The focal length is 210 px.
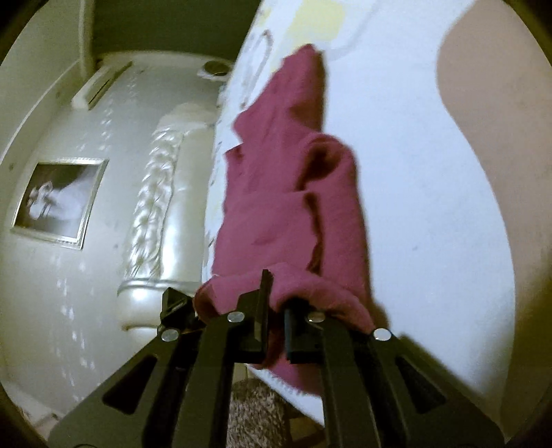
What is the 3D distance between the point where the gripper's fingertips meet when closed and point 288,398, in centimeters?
13.7

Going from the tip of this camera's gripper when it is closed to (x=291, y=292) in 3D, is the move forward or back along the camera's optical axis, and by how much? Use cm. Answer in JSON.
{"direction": "back", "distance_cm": 4.1}

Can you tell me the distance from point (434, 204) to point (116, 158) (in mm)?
2199

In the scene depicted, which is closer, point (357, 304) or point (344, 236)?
point (357, 304)

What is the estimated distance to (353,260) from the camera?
106 mm

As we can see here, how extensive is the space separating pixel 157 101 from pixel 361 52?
2.527 meters

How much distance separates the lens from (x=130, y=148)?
5.127 ft

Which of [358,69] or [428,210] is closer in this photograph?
[428,210]

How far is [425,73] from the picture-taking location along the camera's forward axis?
0.065 m

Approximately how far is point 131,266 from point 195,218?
1.718ft

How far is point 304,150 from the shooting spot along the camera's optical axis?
0.133 meters

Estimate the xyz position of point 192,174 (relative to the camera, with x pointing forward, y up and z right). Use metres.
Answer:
(1.367, 0.332, -0.583)

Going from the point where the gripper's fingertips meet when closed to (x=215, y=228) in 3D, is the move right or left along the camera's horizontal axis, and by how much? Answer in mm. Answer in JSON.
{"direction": "left", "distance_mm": 241}

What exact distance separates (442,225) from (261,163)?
19.4cm

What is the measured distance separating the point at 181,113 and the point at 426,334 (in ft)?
6.606

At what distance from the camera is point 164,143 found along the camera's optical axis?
146.9 centimetres

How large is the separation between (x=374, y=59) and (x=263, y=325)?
16.6 centimetres

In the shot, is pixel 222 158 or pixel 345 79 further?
pixel 222 158

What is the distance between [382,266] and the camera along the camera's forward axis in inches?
3.72

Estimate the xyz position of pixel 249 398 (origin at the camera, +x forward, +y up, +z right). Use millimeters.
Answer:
(341, -387, -58)

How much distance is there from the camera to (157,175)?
1.353 m

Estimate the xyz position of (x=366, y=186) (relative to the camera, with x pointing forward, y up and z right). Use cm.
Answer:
(11.0, 2.0, 5.1)

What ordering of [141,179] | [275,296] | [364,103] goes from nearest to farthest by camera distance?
[275,296], [364,103], [141,179]

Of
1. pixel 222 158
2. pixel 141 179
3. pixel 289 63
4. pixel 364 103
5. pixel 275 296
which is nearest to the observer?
pixel 275 296

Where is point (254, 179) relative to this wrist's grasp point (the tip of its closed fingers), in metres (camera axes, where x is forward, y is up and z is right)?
(0.114, 0.086, -0.026)

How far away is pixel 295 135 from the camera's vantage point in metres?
0.149

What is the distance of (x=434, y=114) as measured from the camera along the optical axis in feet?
0.217
